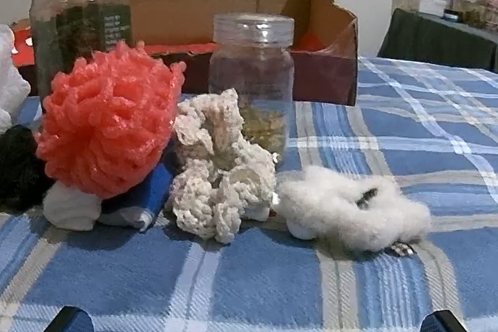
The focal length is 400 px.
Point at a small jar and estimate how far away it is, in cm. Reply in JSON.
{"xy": [253, 76], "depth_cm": 18.1}
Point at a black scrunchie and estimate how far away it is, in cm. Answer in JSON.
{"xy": [17, 166], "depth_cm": 15.7}
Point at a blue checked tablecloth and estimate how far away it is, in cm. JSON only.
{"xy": [482, 304], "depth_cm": 11.9}
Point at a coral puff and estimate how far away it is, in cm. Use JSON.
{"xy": [107, 128], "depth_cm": 11.7}
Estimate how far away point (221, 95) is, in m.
0.17
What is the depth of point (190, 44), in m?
0.50
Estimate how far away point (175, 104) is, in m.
0.13
